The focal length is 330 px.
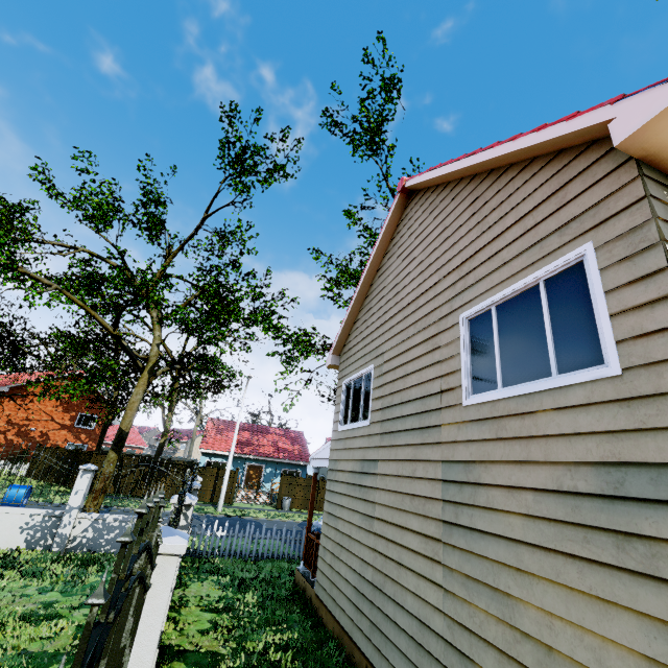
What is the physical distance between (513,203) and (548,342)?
2127 millimetres

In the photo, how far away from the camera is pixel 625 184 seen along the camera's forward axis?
3.19 meters

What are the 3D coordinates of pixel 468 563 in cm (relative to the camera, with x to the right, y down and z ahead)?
(157, 269, 392)

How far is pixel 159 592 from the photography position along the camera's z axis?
2.71 metres

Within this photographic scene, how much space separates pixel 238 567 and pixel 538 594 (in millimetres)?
10186

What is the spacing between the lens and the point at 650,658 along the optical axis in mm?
2289

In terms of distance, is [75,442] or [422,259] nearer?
[422,259]

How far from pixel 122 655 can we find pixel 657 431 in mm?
3897

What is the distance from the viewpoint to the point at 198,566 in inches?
405

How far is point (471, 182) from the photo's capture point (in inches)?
224

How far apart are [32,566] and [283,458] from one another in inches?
980

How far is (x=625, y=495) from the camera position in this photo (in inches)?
103

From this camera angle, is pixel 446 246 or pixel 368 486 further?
pixel 368 486

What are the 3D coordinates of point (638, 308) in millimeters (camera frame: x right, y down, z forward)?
(2596, -218, 2850)

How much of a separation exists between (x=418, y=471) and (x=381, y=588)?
2.08 m

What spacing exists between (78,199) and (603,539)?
59.6 ft

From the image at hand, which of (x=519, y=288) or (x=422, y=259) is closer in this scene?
(x=519, y=288)

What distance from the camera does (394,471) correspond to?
19.4 ft

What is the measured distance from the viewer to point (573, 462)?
3.06 meters

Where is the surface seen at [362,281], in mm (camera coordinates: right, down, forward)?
(782, -1436, 9102)

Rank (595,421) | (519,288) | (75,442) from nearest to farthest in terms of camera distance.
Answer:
(595,421), (519,288), (75,442)

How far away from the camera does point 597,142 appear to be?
11.7 ft

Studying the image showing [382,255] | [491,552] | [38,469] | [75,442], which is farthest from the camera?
[75,442]
